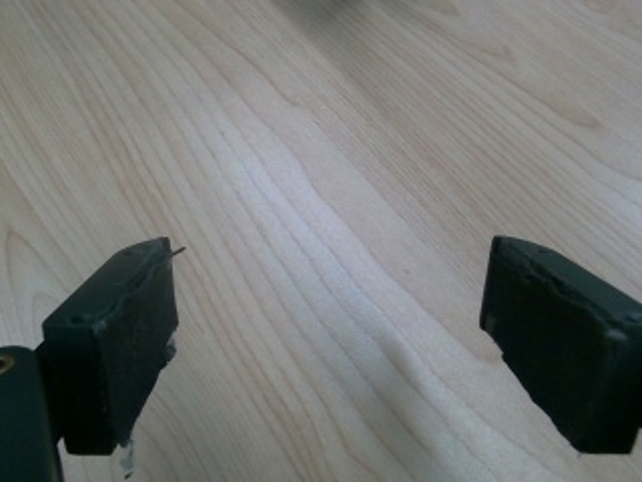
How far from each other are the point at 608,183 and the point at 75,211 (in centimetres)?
21.5

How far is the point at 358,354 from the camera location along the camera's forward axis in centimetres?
15.3

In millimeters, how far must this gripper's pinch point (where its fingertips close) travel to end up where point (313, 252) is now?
54

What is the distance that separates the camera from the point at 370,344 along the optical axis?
6.06 inches

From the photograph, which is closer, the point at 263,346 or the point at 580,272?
the point at 580,272

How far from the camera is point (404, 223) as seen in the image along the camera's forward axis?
0.17 meters

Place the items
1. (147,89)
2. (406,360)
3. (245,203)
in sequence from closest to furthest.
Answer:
1. (406,360)
2. (245,203)
3. (147,89)

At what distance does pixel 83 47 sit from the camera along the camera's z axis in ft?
0.67

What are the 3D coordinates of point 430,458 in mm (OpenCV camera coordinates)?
(35, 69, 141)

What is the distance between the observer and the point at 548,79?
0.20 metres

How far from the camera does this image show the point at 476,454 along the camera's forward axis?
0.14 meters

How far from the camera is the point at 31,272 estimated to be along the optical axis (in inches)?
6.32

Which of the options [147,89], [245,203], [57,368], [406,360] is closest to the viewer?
[57,368]

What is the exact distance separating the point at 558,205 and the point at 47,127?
21.8cm

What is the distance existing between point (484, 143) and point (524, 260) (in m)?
0.11

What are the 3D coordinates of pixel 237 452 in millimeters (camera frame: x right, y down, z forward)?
(-27, 69, 140)

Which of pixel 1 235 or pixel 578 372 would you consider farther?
pixel 1 235

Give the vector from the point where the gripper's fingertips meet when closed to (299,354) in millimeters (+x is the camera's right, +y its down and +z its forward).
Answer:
(-9, 33, 39)

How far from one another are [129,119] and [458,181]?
0.471ft

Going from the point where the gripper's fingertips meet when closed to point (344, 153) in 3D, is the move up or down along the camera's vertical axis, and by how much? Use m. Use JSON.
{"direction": "up", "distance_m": 0.043}

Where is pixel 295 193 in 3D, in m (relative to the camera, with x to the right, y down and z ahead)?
(-0.010, -0.019, 0.176)

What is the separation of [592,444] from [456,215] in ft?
0.36

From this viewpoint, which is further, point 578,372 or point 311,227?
point 311,227

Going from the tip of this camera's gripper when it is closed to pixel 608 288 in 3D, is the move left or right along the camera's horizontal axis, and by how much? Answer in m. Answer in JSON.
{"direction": "right", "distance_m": 0.047}

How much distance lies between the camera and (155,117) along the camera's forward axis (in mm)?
188

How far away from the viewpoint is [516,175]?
18.1 cm

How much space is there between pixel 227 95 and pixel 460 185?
10.8cm
